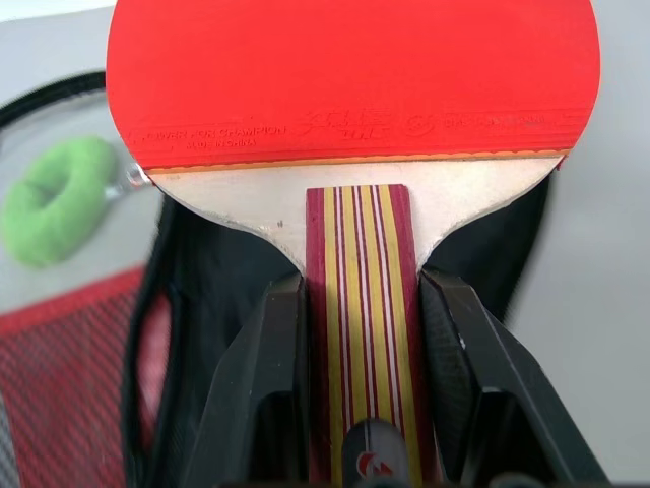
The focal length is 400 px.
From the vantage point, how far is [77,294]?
0.624 ft

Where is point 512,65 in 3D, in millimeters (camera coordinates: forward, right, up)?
(109, 52, 49)

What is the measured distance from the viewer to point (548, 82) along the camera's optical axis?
10.9cm

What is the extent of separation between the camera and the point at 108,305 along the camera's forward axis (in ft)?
0.606

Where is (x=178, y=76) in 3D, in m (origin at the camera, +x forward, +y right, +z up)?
(0.111, -0.040, 0.047)

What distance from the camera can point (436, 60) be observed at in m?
0.110

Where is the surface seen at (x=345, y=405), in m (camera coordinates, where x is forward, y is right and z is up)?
(0.076, 0.004, -0.031)

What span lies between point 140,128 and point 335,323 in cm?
7.6

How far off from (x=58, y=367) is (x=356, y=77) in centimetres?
17.3

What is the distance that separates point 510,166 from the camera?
4.17 inches

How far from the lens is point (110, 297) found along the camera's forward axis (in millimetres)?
187

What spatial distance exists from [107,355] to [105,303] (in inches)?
1.01

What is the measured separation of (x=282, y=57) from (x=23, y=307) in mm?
178

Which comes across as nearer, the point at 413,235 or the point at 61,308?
the point at 413,235

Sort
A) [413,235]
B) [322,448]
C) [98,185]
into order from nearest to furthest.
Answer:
[322,448], [413,235], [98,185]

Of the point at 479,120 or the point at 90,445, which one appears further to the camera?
the point at 90,445

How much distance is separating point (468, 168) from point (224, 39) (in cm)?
7.6

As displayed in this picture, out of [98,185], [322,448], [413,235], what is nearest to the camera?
[322,448]

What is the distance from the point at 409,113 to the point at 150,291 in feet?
0.437

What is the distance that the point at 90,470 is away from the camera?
5.97 inches

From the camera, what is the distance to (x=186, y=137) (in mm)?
108

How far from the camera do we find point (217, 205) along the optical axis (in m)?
0.104

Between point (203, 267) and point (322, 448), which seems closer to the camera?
point (322, 448)
